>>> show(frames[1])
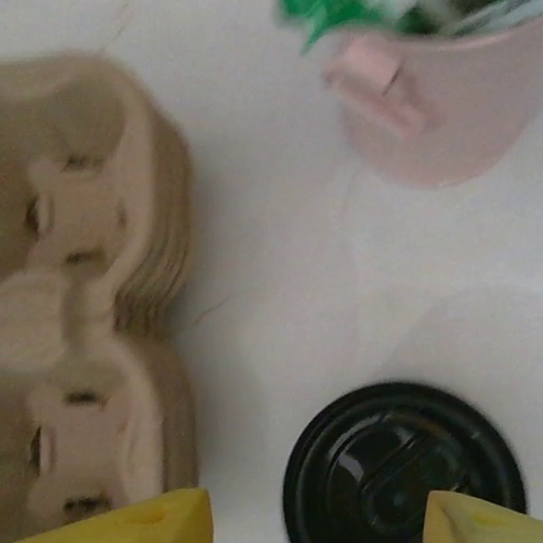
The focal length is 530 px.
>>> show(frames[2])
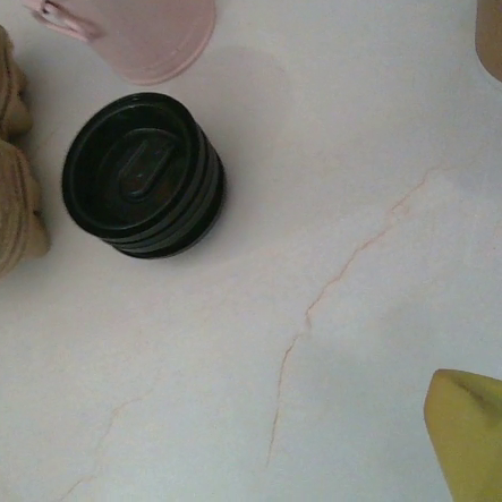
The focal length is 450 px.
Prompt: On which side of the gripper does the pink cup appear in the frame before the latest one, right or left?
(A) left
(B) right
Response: B

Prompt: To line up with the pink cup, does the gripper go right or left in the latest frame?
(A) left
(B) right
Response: A

